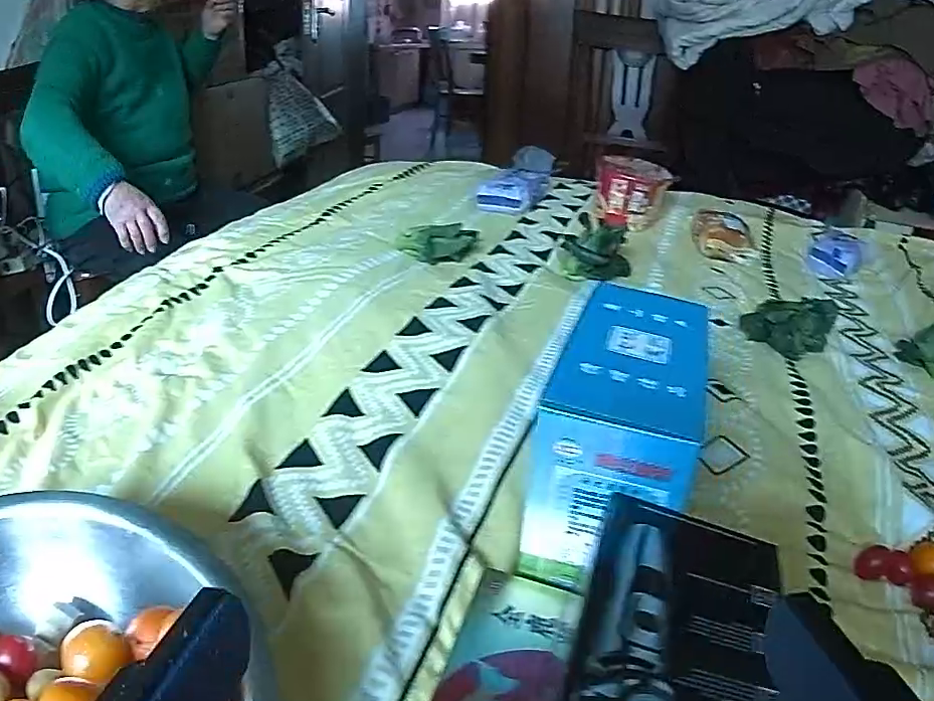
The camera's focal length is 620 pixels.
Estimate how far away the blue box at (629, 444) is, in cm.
29.5
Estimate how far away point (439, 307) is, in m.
0.684
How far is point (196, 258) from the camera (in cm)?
77.1
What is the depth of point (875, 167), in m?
1.255
